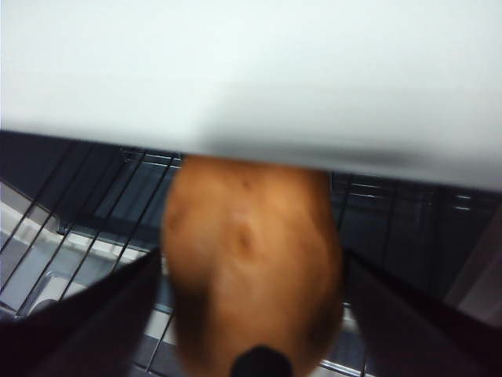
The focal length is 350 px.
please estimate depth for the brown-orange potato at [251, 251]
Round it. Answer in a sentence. It's 10 cm away.
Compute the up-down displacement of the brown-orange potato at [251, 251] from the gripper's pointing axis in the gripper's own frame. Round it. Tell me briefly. 2 cm up in the wrist view.
